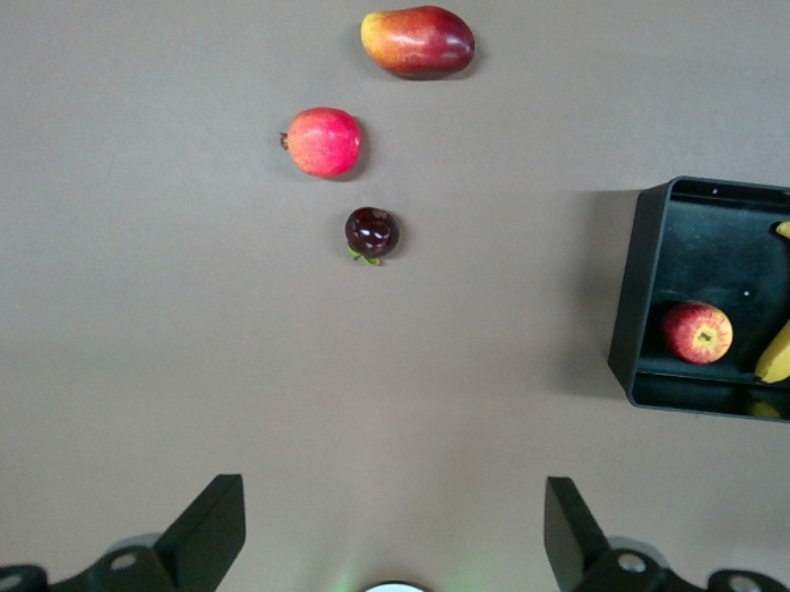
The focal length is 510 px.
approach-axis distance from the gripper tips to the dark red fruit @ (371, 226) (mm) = 414
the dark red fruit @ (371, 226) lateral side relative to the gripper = left
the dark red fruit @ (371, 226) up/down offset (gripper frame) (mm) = up: 119
